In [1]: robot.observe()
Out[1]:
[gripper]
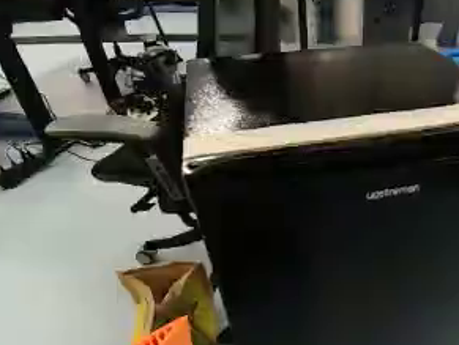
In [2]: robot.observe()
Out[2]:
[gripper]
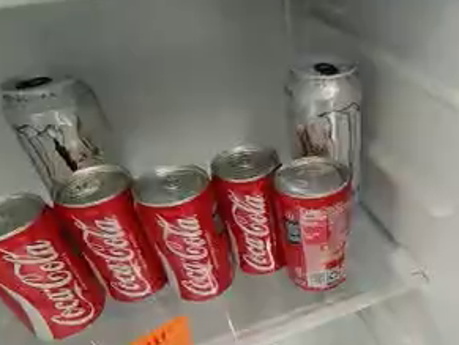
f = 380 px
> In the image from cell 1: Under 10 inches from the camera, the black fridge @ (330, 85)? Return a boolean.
False
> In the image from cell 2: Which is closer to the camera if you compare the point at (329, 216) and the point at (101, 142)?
That's the point at (329, 216).
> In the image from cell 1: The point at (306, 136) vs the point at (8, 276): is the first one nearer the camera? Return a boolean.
True
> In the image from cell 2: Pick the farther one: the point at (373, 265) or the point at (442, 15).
Looks like the point at (373, 265).
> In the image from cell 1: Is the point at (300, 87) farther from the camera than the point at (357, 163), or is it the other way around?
The point at (300, 87), by depth.
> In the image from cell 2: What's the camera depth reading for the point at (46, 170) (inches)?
Close to 14.1 inches.
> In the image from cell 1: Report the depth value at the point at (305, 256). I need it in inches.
18.7 inches or so.
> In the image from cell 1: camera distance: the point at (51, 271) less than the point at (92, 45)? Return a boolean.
True
